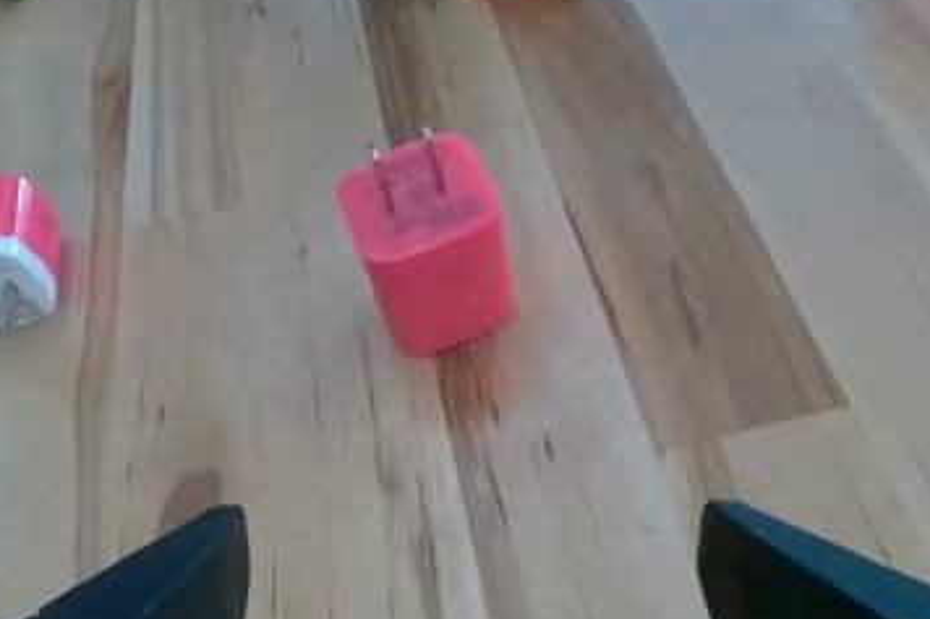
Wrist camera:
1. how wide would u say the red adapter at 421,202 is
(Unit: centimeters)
3.2
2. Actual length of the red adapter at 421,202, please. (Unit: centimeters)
4.9
